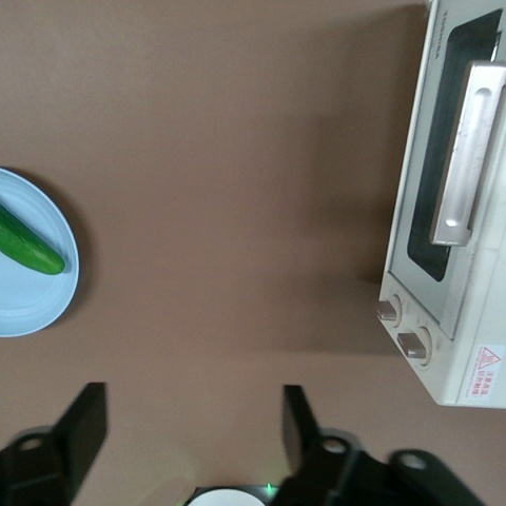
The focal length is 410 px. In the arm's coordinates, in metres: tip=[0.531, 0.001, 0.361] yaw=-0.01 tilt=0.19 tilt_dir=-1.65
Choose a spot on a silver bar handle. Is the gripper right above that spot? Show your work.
Silver bar handle: pixel (487, 76)
Spot straight below the gripper: (222, 204)
Offset right in the picture ≈ 0.193 m
Offset up in the picture ≈ 0.126 m
Picture right, in the arm's axes = (cos(yaw), sin(yaw)) = (cos(-0.01), sin(-0.01)) = (1.000, -0.010)
Picture up, in the arm's axes = (-sin(yaw), cos(yaw)) = (0.010, 1.000)
Move = offset right · picture right + offset up · picture up = 0.193 · (1.000, -0.010) + 0.126 · (0.010, 1.000) = (0.194, 0.124) m
Target = tip + move = (0.531, 0.001) + (0.194, 0.124) = (0.725, 0.125) m
Length of the move = √(0.194² + 0.124²) = 0.230 m
Lined up (within 0.02 m)? 0.230 ≥ 0.02, so no
